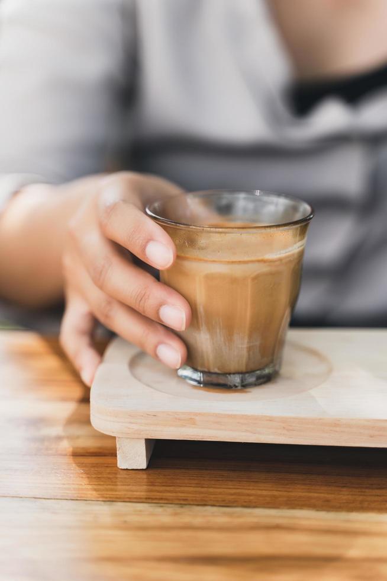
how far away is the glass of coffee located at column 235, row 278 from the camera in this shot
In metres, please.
0.420 m.
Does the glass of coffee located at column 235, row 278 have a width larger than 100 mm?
No.
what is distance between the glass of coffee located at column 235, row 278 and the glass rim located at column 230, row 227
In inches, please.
1.0 in.
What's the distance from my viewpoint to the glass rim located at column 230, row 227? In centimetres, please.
41.0 cm.
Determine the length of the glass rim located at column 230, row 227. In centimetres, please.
7.7 cm.
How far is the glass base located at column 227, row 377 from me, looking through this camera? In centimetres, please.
43.8 cm.
